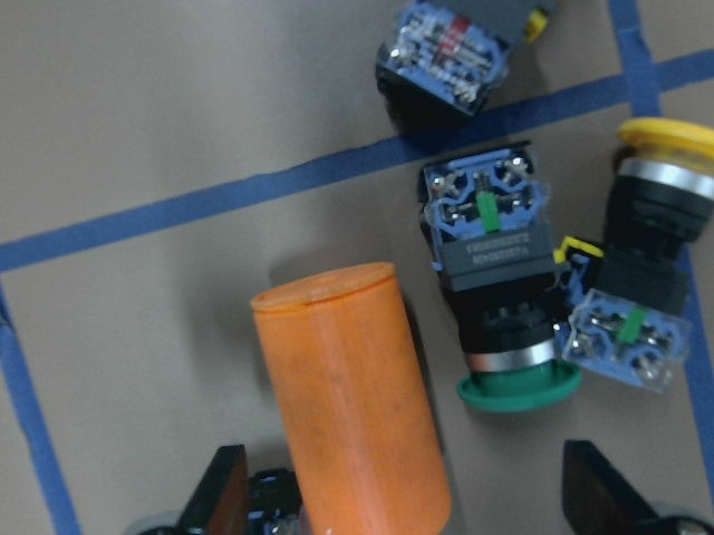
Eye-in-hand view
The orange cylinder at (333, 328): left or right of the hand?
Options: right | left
left
